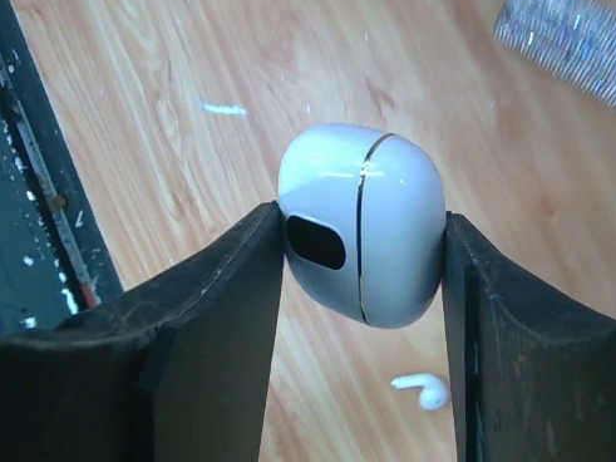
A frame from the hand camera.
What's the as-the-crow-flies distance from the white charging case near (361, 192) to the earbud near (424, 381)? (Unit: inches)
8.5
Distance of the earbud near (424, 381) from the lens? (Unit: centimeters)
30.0
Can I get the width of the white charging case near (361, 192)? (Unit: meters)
0.038
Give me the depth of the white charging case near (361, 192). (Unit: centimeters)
11.9
